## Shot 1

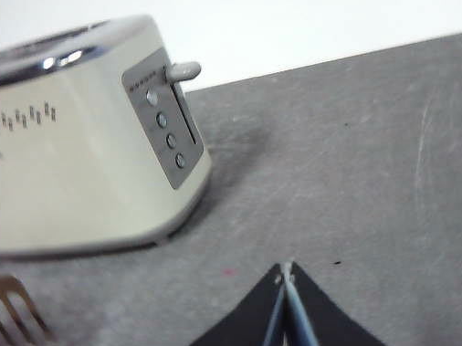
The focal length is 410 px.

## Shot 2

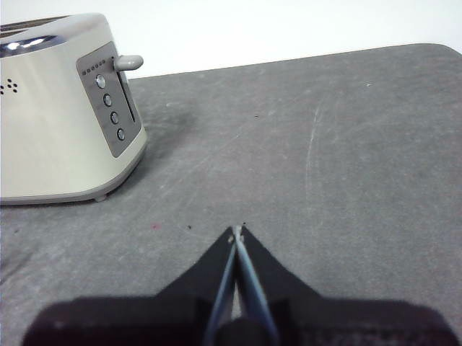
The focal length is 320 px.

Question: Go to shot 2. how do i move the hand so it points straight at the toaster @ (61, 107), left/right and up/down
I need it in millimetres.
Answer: 167 mm to the left; 17 mm up

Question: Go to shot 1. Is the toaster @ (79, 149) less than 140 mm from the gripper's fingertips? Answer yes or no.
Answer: no

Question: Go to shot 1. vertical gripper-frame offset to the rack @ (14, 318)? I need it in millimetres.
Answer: 131 mm down

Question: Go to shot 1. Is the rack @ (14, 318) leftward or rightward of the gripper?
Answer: left

